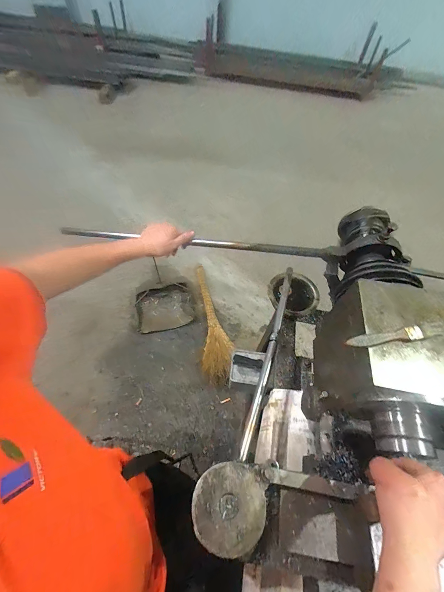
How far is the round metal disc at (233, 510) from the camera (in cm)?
35.7
